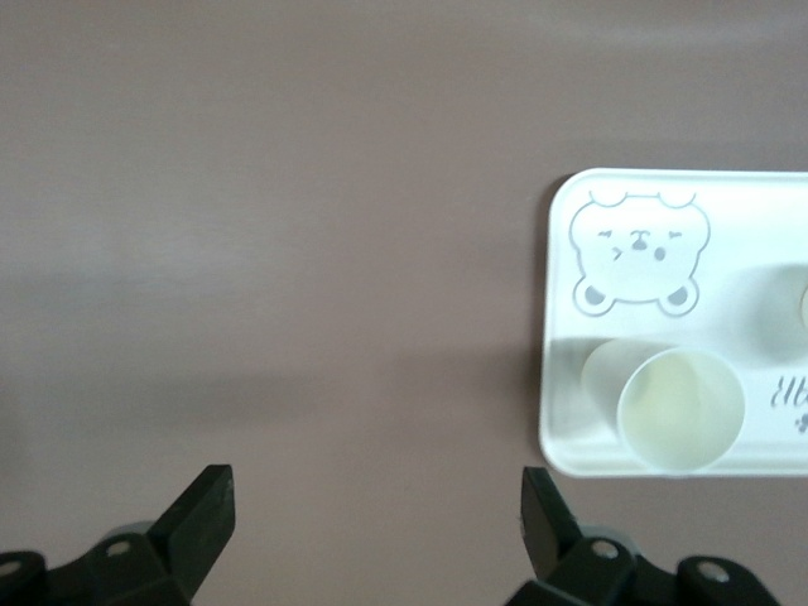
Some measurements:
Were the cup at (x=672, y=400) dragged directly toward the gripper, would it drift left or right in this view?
left

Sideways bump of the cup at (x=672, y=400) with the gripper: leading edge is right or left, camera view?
right

